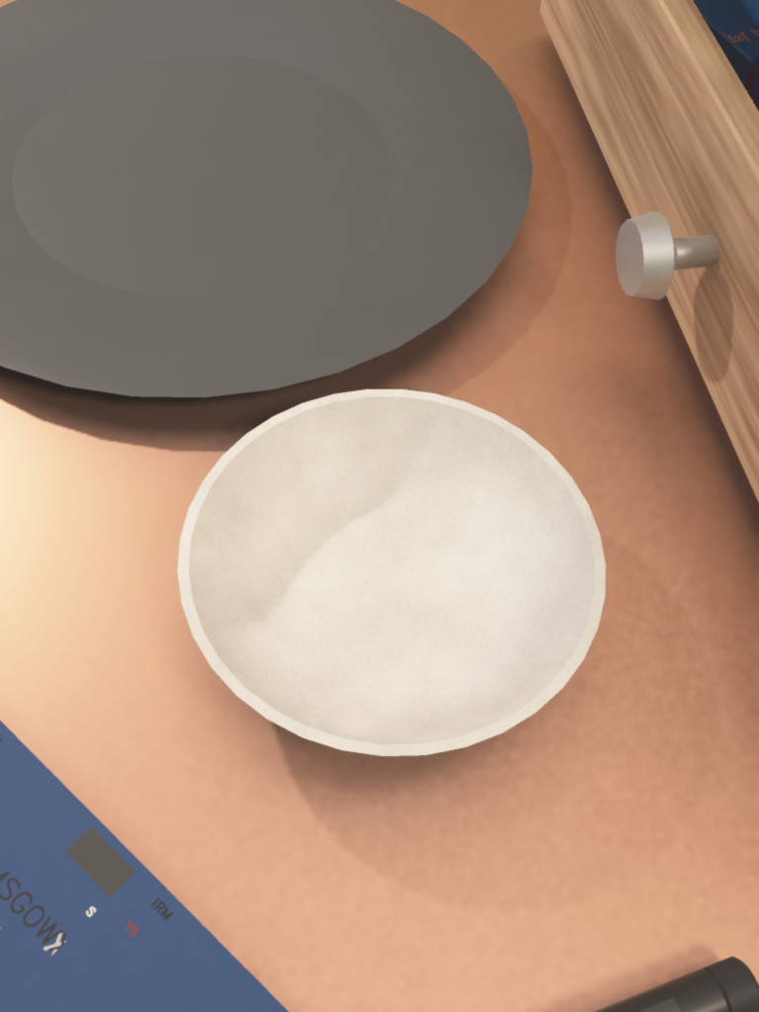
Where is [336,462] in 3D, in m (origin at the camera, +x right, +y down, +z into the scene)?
(-0.013, -0.014, 0.332)

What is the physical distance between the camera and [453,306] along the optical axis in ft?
1.209

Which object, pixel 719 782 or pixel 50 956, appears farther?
pixel 719 782

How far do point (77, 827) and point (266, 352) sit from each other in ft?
0.540

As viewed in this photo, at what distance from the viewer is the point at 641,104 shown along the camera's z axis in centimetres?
38.5

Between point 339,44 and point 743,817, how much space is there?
1.158 ft

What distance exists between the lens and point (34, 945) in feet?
0.814

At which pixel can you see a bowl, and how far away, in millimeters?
[391,572], 320 millimeters

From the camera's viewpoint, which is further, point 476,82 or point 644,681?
point 476,82

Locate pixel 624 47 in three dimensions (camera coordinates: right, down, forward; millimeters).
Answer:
(91, -170, 394)

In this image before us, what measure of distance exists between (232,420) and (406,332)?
0.216 ft

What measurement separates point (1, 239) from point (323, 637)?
20.0 cm

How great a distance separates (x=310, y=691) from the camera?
29.3cm

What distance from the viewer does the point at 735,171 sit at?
1.059 feet

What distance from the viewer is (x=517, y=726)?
0.298 m

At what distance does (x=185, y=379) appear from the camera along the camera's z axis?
13.65 inches

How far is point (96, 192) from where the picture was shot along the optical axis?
411 mm

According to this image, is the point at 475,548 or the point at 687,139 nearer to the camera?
the point at 475,548
